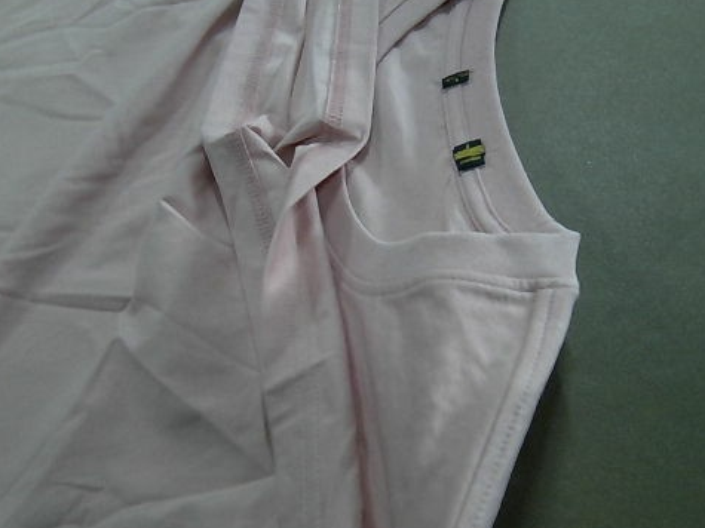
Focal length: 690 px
- Which is at less depth: the spot at <267, 361> or the spot at <77, 223>?
- The spot at <267, 361>.
- The spot at <125, 527> or the spot at <28, 273>, farther from camera?
- The spot at <28, 273>.
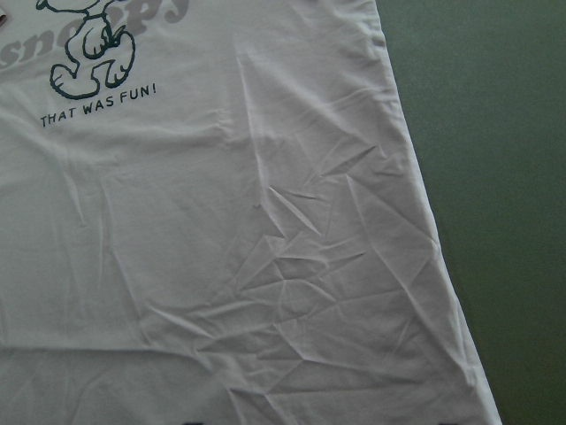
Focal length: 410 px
- Which is at less depth: the spot at <204, 64> or the spot at <146, 328>?
- The spot at <146, 328>.
- The spot at <440, 383> or the spot at <75, 236>, farther from camera?
- The spot at <75, 236>.
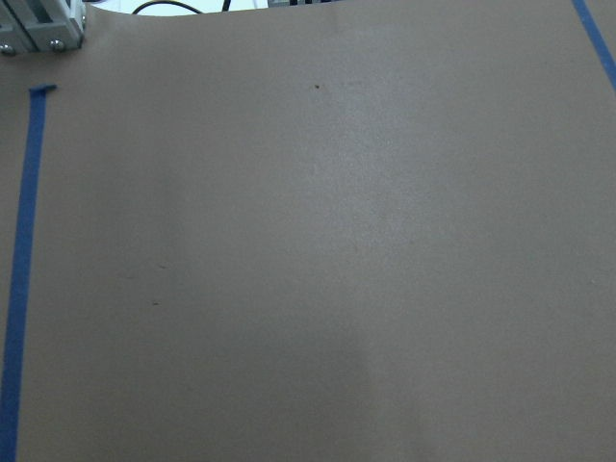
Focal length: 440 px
- Which is at less depth: the spot at <108, 405> or the spot at <492, 91>?
- The spot at <108, 405>.
